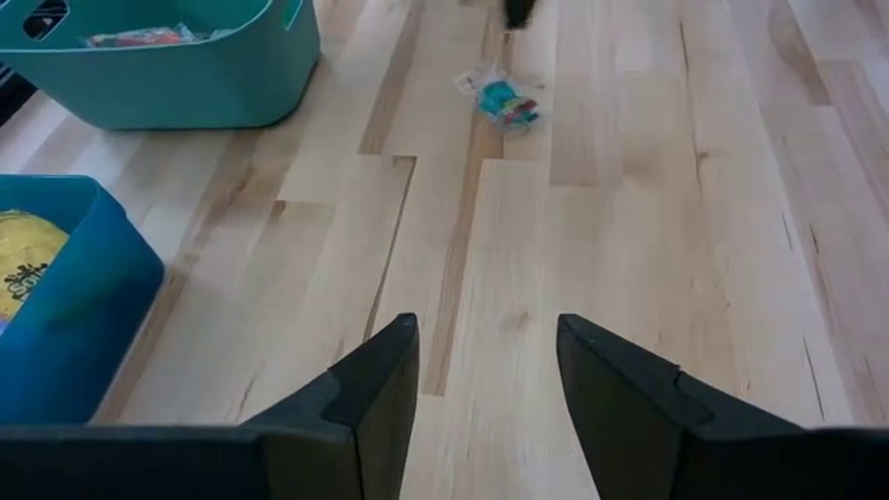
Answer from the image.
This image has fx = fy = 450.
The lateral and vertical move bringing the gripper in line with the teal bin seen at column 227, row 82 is 6.0 in left and 2.4 in up.
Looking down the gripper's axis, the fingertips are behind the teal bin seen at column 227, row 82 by 8.3 in.
